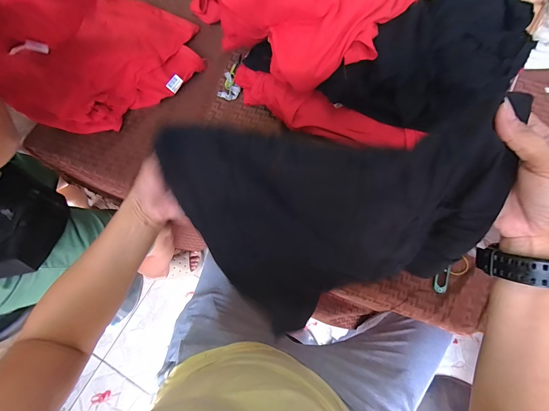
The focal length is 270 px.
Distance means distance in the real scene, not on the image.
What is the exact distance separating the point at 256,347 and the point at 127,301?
2.955 ft

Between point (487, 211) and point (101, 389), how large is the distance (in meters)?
1.284

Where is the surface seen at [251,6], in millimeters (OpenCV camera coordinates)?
(-39, -335, 450)

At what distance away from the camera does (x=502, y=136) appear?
0.226m

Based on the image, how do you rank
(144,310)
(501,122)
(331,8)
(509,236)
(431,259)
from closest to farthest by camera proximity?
(501,122) → (509,236) → (431,259) → (331,8) → (144,310)

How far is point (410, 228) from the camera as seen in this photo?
0.285m

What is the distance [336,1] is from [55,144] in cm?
58.8

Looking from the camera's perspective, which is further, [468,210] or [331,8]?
[331,8]

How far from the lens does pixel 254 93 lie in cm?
54.5

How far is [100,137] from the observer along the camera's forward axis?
55.2 centimetres

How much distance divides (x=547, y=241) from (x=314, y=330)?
0.906m

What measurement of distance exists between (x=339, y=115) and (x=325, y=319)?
1.902 ft

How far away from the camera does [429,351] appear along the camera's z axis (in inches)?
20.79

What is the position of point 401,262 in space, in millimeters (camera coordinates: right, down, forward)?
(161, 72, 340)

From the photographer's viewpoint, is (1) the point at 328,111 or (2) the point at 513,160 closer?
(2) the point at 513,160

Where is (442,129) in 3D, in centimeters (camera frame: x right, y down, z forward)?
(14.0, -6.3, 22.3)

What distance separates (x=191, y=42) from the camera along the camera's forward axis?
62.7 cm

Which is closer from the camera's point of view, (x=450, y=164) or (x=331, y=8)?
(x=450, y=164)

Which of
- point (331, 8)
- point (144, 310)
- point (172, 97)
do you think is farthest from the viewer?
point (144, 310)

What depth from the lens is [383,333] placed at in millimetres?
562

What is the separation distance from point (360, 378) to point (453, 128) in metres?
0.467

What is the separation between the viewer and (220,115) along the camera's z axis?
0.559m

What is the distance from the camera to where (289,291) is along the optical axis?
0.357m
